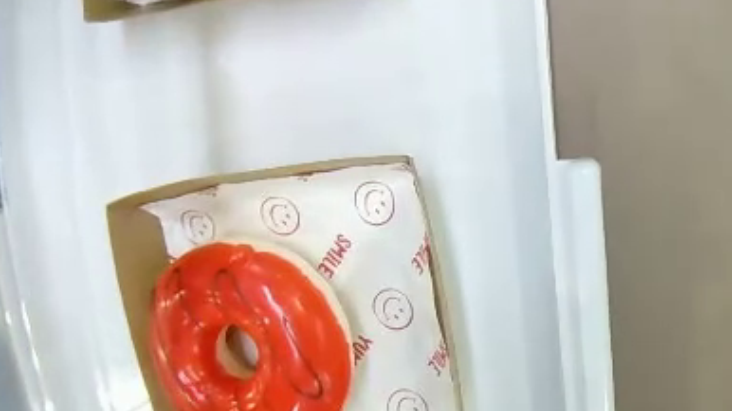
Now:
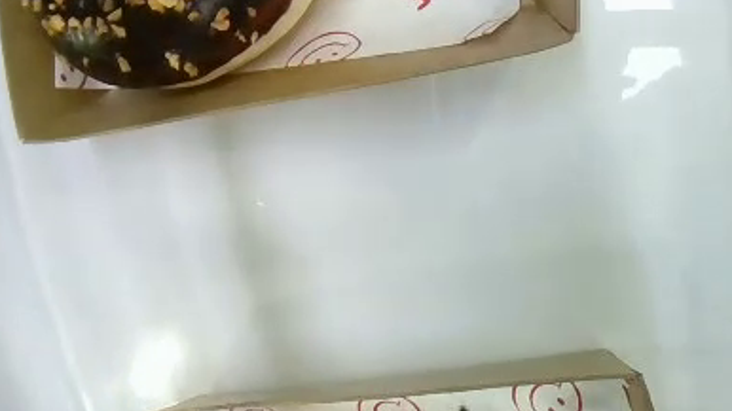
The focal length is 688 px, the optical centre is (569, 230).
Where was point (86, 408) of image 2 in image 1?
[79, 231]
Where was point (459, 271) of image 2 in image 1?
[329, 117]
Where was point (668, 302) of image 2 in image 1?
[449, 138]
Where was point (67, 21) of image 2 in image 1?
out of view
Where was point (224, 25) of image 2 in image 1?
out of view
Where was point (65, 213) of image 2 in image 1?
[98, 84]
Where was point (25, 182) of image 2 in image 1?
[74, 65]
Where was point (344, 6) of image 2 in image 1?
out of view
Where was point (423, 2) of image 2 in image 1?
out of view
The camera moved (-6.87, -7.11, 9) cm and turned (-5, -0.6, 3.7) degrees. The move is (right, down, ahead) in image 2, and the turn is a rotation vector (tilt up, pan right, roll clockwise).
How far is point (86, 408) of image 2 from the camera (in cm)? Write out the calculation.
Match in image 1: (79, 231)
Lens distortion: too large to triangulate
Depth by eye ~ 18.8 cm
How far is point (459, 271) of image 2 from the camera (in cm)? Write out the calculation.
Match in image 1: (329, 117)
Lens distortion: too large to triangulate
Depth by eye ~ 16.5 cm
